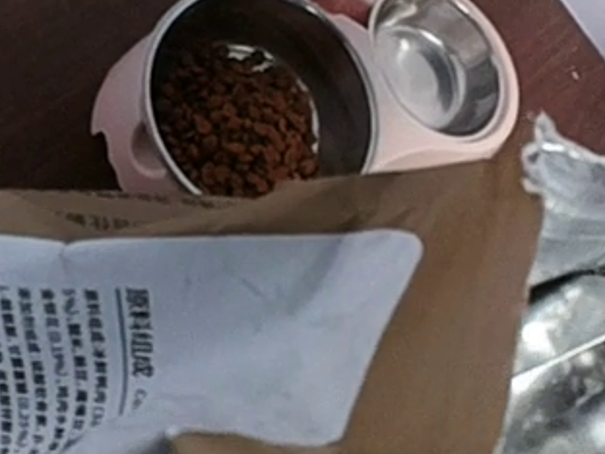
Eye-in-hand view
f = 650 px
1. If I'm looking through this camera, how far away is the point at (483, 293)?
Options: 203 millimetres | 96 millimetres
96 millimetres
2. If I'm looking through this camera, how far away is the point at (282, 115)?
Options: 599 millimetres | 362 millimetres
362 millimetres
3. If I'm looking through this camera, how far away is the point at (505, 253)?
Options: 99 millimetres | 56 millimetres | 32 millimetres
99 millimetres
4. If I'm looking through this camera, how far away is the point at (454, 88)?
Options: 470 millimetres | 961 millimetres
470 millimetres
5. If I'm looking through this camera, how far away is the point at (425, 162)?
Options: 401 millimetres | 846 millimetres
401 millimetres
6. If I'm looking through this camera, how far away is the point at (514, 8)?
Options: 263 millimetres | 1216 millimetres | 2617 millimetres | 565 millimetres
565 millimetres
